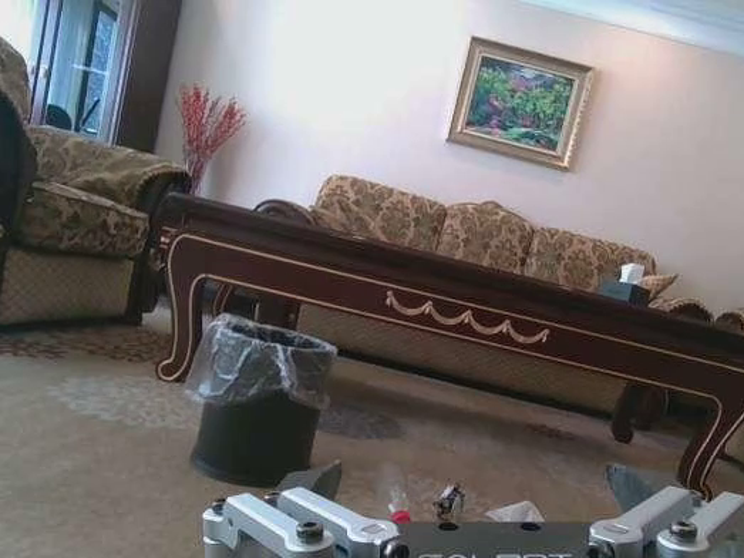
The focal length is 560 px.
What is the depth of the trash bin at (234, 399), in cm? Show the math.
True span: about 24.5 cm
Edges: (186, 387), (317, 421)
Span in the image = sqrt((317 - 186)^2 + (421 - 387)^2) = 135 px
Depth = focal length * true span / span in the image = 560 * 24.5 / 135 = 101.6 cm
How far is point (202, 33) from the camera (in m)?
3.40
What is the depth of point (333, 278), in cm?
149.9
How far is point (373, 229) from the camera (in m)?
2.78
